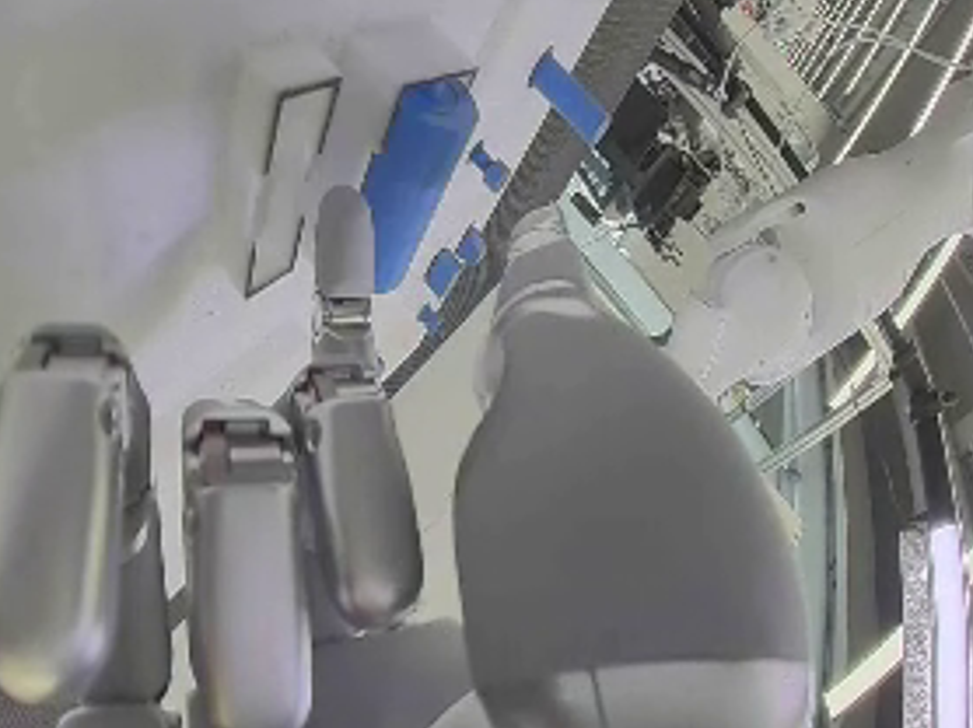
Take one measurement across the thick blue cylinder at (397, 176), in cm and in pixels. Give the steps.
Physical size ≈ 2.2 cm
Edges: (369, 164), (440, 196)
Size in the image = √((440 - 369)² + (196 - 164)²) = 78 px
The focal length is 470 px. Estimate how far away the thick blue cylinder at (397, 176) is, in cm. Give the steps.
Depth = focal length · physical size / size in the image = 470 · 2.2 / 78 = 13.3 cm
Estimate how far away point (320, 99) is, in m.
0.101
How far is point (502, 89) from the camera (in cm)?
20.8
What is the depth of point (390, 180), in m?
0.132
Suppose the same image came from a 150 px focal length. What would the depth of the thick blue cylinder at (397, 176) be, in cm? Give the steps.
Depth = focal length · physical size / size in the image = 150 · 2.2 / 78 = 4.2 cm
